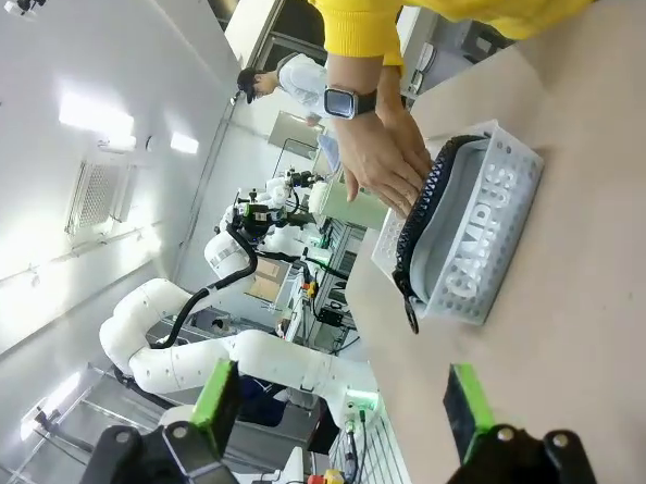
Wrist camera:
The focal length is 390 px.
Question: Which is farther out, the point at column 133, row 227 or the point at column 71, row 421?
Answer: The point at column 133, row 227 is the farther one.

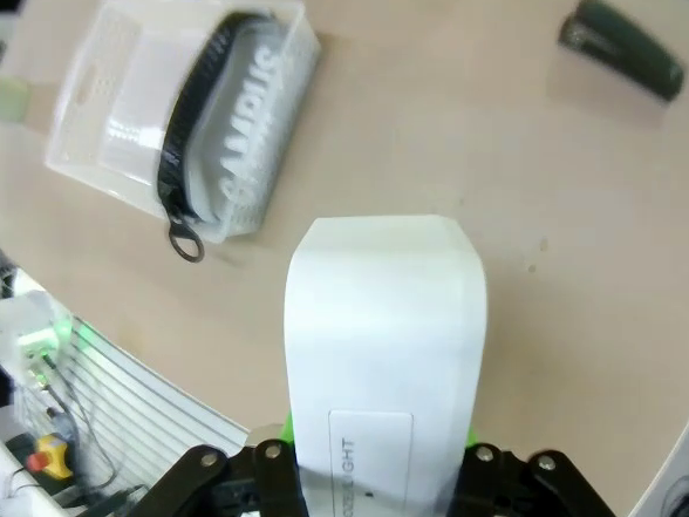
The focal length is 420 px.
Question: Which is farther out, the point at column 130, row 293 or the point at column 417, row 141?
Answer: The point at column 130, row 293 is the farther one.

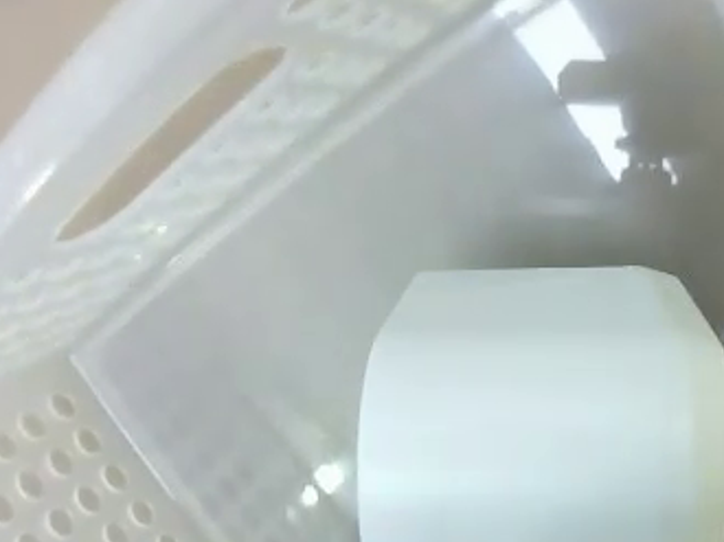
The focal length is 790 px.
Question: Which is farther out, the point at column 163, row 505 or the point at column 42, row 213?
Answer: The point at column 163, row 505 is the farther one.

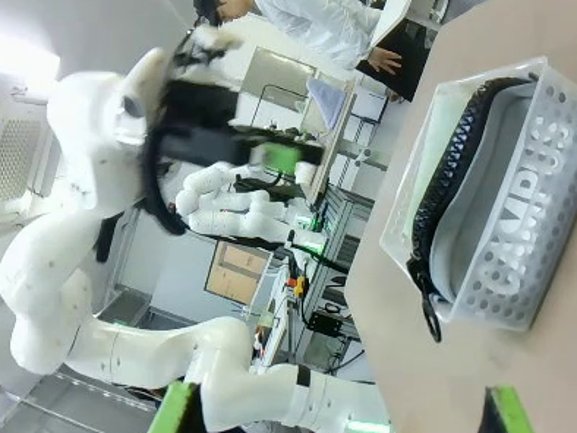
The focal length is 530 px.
Question: Which is farther out, the point at column 463, row 400 or the point at column 12, row 173?
Answer: The point at column 12, row 173 is the farther one.

